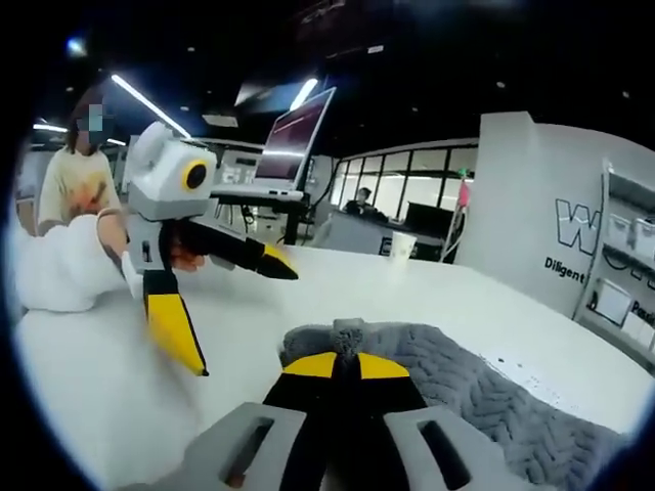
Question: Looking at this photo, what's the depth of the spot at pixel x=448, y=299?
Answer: 40.8 centimeters

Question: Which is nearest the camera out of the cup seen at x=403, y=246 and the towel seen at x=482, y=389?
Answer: the towel

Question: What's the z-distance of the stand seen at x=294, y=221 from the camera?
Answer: 59.4 centimeters

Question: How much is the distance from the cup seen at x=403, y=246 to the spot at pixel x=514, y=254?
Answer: 213.7 centimeters

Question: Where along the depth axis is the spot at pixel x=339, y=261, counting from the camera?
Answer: 51.9 centimeters

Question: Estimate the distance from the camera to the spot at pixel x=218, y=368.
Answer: 13.3 centimeters

